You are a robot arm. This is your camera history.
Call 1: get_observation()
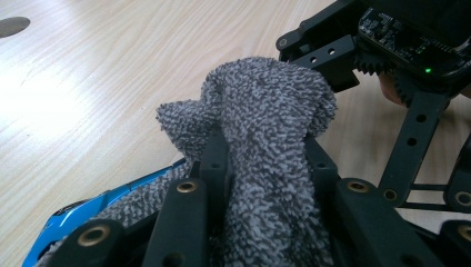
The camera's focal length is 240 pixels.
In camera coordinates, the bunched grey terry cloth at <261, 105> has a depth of 8 centimetres.
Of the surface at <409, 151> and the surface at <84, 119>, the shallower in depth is the surface at <409, 151>.
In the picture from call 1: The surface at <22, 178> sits 16 centimetres from the camera.
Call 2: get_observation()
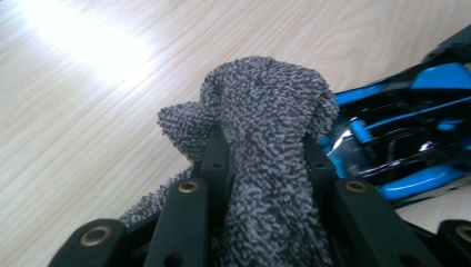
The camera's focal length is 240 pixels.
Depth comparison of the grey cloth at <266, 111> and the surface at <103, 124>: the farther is the surface at <103, 124>.
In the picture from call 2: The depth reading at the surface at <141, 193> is 14 centimetres.
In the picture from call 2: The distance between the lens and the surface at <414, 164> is 11 centimetres.
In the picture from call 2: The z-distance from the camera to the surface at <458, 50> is 13 centimetres.
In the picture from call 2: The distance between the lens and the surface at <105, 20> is 23 centimetres.
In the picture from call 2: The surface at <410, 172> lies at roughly 11 centimetres from the camera.
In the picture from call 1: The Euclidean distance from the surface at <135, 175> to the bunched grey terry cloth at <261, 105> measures 12 centimetres.
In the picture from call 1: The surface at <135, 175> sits 16 centimetres from the camera.
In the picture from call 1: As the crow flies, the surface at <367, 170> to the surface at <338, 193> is 11 centimetres.
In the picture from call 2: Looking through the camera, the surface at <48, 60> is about 21 centimetres away.
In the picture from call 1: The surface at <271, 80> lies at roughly 8 centimetres from the camera.
